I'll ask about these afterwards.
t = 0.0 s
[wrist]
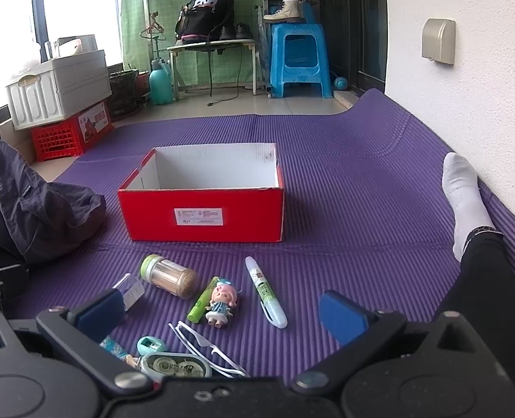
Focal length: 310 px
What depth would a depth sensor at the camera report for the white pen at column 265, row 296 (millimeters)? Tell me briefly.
It's 408 mm away.
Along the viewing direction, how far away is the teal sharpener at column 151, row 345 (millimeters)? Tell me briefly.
About 333 mm.
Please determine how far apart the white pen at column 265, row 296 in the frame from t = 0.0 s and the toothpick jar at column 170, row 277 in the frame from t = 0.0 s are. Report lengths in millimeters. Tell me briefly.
That's roughly 135 mm.
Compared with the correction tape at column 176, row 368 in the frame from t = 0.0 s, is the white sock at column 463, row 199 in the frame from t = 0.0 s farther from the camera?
yes
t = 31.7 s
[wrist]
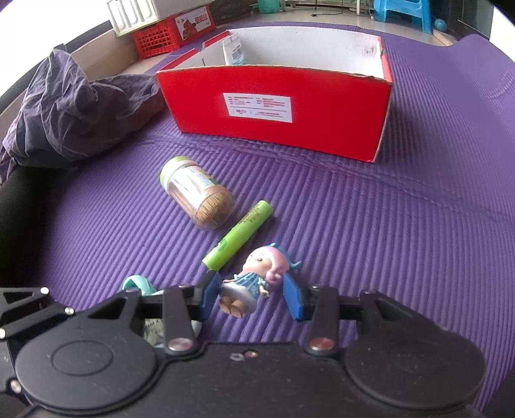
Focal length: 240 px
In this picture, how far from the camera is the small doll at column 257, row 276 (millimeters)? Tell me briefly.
139 mm or so.
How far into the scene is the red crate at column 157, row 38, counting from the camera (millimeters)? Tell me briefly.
I'd say 702 mm.
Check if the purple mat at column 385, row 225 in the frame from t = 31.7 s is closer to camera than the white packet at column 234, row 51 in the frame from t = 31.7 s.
yes
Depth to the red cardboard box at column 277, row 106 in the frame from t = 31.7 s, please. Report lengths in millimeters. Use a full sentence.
The camera is 238 mm from the red cardboard box at column 277, row 106 in the frame from t = 31.7 s.
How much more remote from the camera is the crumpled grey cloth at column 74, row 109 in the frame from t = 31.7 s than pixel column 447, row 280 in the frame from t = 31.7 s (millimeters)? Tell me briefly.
Around 96 mm deeper.
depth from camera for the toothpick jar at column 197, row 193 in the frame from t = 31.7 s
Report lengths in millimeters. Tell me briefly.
Estimated at 212 mm.
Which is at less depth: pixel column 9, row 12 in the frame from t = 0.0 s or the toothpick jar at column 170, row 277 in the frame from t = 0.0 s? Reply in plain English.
Should be the toothpick jar at column 170, row 277 in the frame from t = 0.0 s.
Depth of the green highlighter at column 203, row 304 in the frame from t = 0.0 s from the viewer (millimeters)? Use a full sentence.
The green highlighter at column 203, row 304 in the frame from t = 0.0 s sits about 399 mm away.
